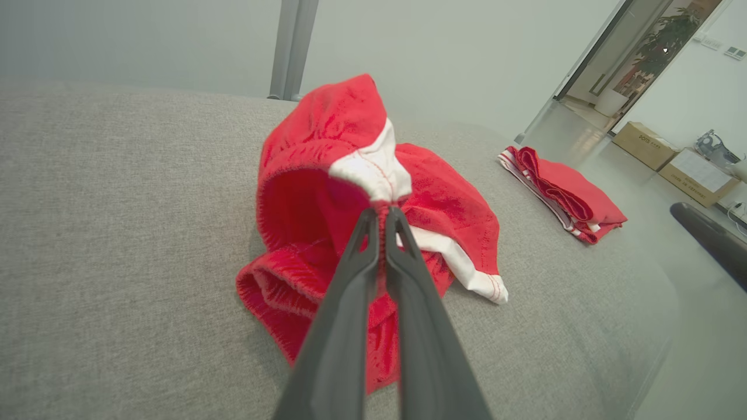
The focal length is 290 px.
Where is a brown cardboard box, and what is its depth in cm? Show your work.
Position in the image: (636, 139)
Edges: (622, 129), (668, 161)
Size in pixels = √((668 - 622)² + (161 - 129)²) = 56 px
Real size ≈ 54.5 cm
Distance from the camera = focal length · real size / size in pixels = 290 · 54.5 / 56 = 282.2 cm
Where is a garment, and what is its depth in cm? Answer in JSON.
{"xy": [579, 203], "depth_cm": 36.4}
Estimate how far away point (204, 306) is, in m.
0.152
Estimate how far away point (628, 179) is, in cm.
239.3
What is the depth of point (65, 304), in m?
0.128
